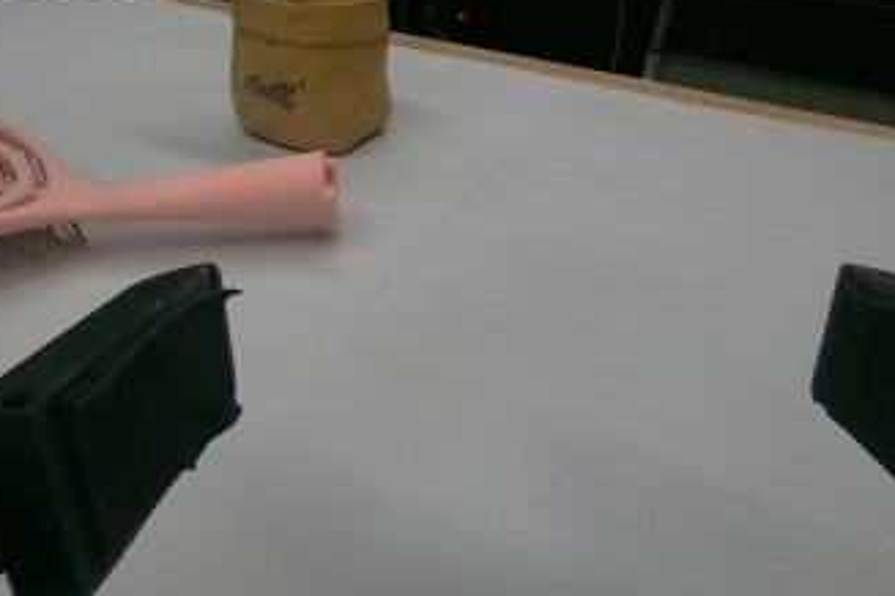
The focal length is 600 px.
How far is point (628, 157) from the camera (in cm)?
33.3
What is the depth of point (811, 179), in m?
0.325
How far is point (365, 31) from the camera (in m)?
0.288
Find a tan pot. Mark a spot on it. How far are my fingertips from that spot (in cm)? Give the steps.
Where the fingertips would meet: at (519, 302), depth ≈ 11.2 cm
Tan pot: at (310, 42), depth ≈ 27.8 cm
Forward = object depth - fingertip depth = 27.8 - 11.2 = 16.6 cm
Right of the fingertips ≈ -8.5 cm
Down from the fingertips ≈ -11.2 cm
Distance = sqrt(forward^2 + right^2 + down^2) = sqrt(16.6^2 + (-8.5)^2 + (-11.2)^2) = 21.8 cm
